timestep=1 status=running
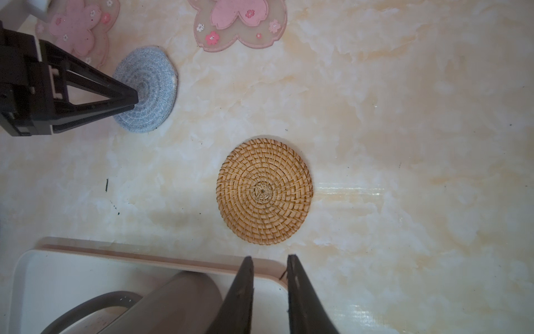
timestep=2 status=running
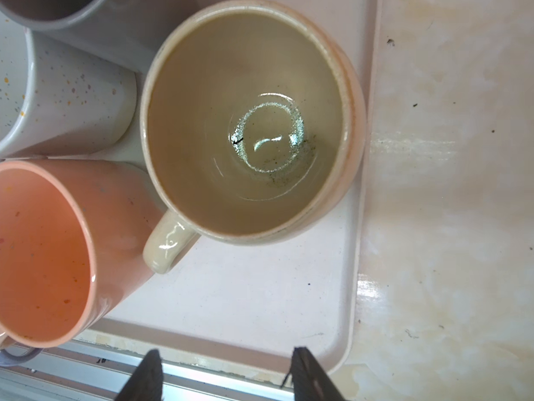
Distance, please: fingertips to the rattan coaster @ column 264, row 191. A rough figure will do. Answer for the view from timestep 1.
111 mm
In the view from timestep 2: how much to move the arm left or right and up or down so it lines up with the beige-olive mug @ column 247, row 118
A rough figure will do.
16 mm right, 49 mm up
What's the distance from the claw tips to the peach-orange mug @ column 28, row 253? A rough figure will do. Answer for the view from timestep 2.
155 mm
